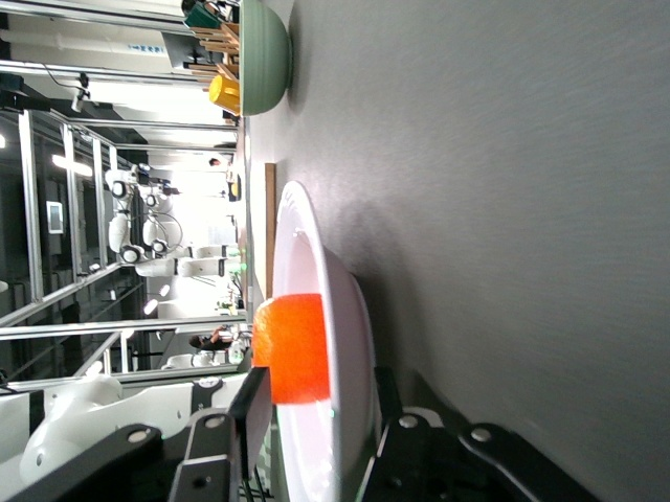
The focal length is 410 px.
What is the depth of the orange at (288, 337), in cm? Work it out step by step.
Real span ≈ 5.5 cm
Edge pixels: (285, 296), (293, 403)
Span in the image = sqrt((293 - 285)^2 + (403 - 296)^2) = 107 px
Distance from the camera = focal length * real span / span in the image = 410 * 5.5 / 107 = 21.1 cm
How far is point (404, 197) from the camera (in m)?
0.171
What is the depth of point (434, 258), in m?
0.147
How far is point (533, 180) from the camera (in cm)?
9.8
